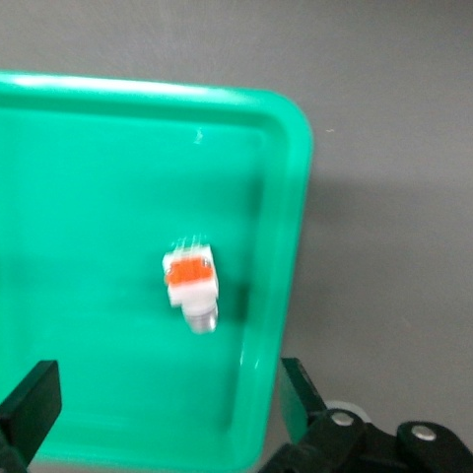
Q1. How far do I shift left or right to line up with the tray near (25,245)? (Unit: millimetres)
A1. 131 mm left

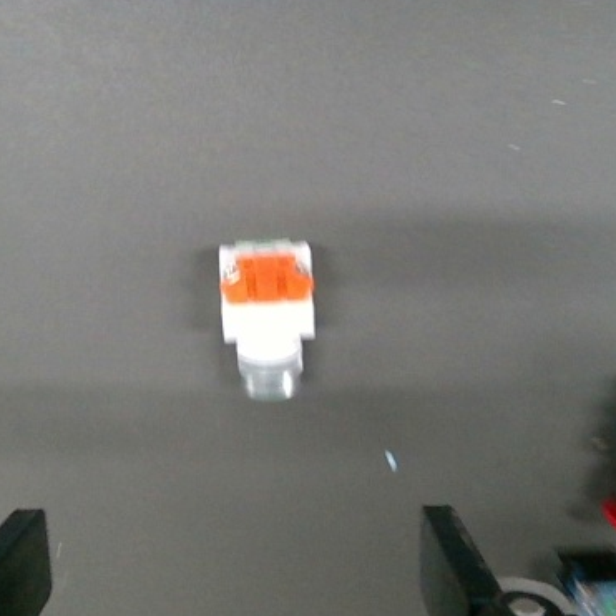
Q2. How far do I shift left or right to line up with the orange block? (Unit: millimetres)
A2. 7 mm right

